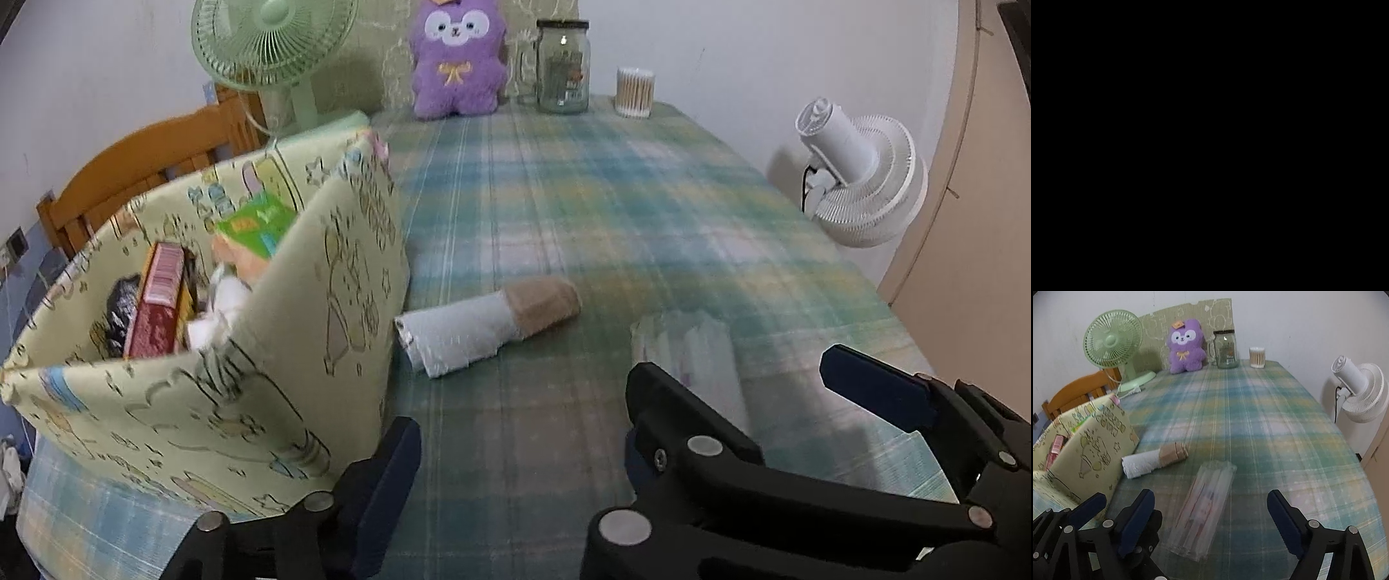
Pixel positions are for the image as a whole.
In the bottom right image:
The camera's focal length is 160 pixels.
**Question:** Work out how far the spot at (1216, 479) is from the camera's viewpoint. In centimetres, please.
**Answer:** About 15.2 centimetres.

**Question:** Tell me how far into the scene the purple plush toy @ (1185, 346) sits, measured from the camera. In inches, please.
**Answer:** About 18.9 inches.

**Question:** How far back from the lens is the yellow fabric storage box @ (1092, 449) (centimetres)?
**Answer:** About 14.2 centimetres.

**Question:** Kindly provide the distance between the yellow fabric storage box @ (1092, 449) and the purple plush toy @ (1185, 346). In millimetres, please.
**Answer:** About 474 millimetres.

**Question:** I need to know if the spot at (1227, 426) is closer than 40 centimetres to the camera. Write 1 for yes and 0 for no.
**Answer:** 1

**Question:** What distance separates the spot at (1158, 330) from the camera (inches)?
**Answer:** About 20.4 inches.

